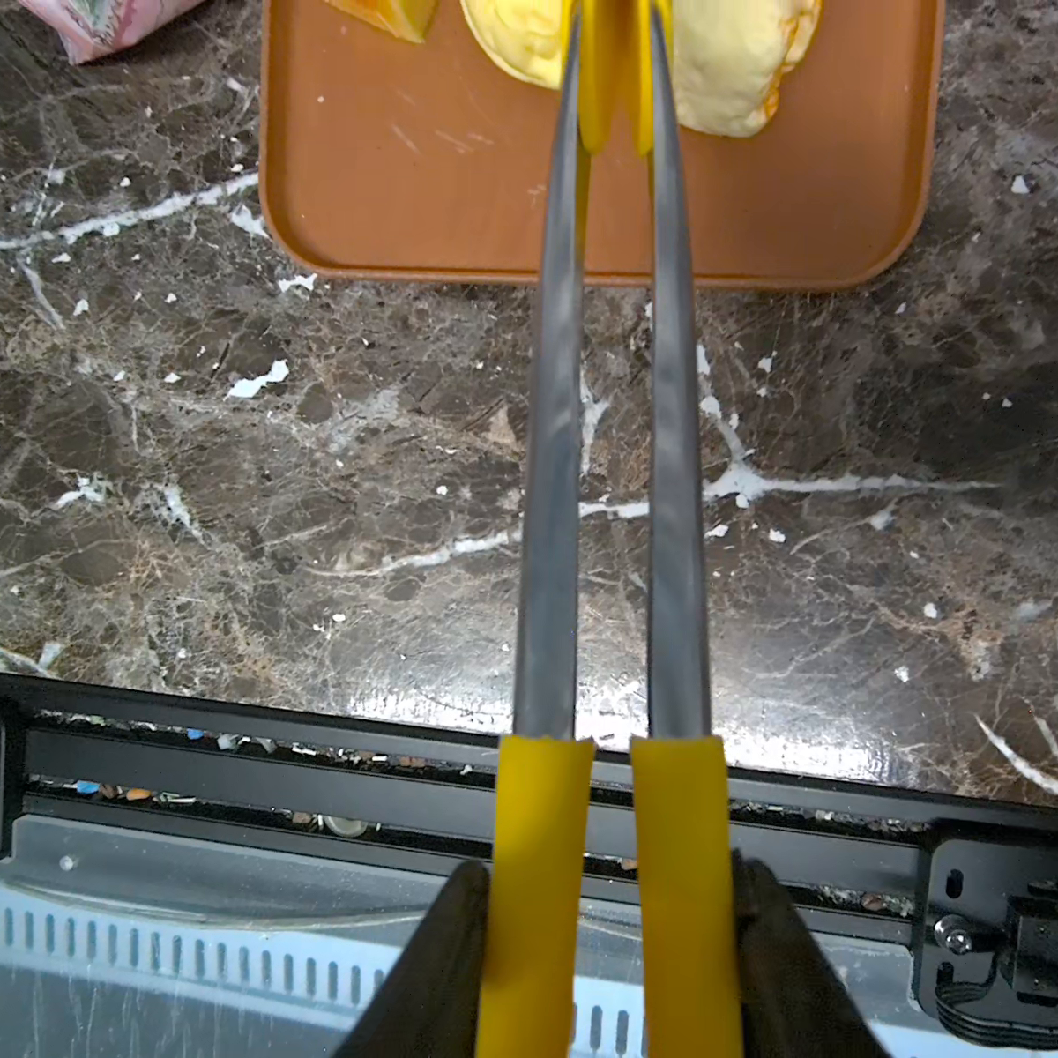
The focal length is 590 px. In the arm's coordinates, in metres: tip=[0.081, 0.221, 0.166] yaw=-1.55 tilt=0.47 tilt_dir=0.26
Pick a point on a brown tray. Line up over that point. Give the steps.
Brown tray: pixel (408, 141)
Where the gripper would land: (606, 883)
Gap right in the picture ≈ -0.104 m
Gap up in the picture ≈ 0.208 m
Picture right, in the arm's axes = (cos(yaw), sin(yaw)) = (cos(-1.55), sin(-1.55)) = (0.021, -1.000)
Picture up, in the arm's axes = (-sin(yaw), cos(yaw)) = (1.000, 0.021)
Move = gap right × picture right + gap up × picture up = -0.104 × (0.021, -1.000) + 0.208 × (1.000, 0.021) = (0.206, 0.108) m
Goal = tip + move = (0.081, 0.221) + (0.206, 0.108) = (0.287, 0.329) m
Length of the move = √(0.206² + 0.108²) = 0.233 m
Already lined up (within 0.02 m)? 0.233 ≥ 0.02, so no
